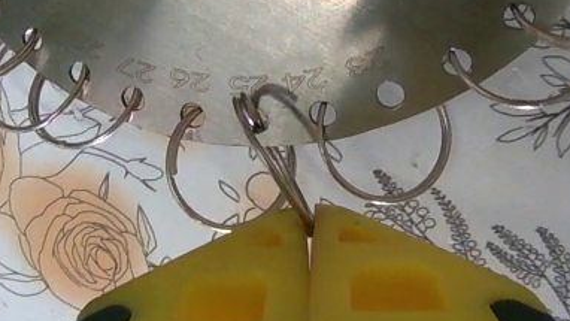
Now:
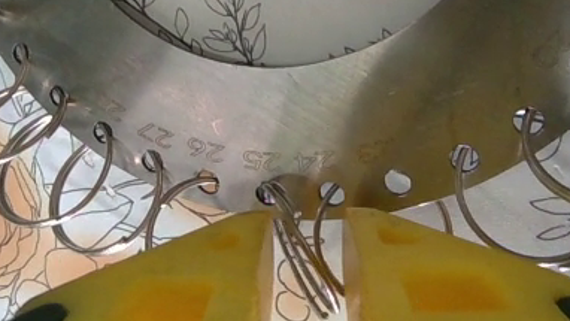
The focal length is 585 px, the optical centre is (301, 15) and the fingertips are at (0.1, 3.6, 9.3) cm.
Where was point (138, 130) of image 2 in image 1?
[117, 67]
